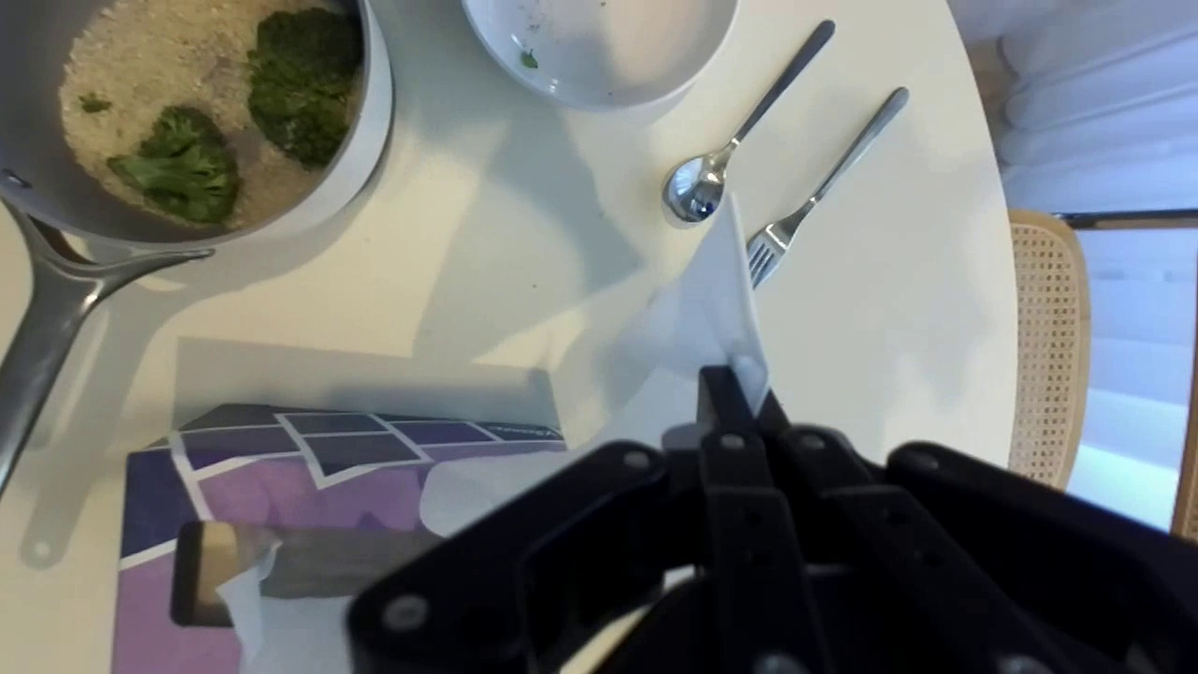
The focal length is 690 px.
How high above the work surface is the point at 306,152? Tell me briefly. Its height is 0.026 m.
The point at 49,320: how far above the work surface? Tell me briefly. Its height is 0.113 m.
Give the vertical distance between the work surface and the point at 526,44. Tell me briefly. It's 0.018 m up.
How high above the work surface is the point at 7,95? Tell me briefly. Its height is 0.059 m.
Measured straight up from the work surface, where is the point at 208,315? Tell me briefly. It's 0.000 m up.
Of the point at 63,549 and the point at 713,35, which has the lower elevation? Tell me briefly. It's the point at 63,549.
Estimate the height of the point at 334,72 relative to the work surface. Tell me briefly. It's 0.031 m up.
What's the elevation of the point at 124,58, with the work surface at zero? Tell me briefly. Its height is 0.019 m.
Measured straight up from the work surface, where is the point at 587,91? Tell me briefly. Its height is 0.021 m.
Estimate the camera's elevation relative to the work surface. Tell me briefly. It's 0.484 m up.
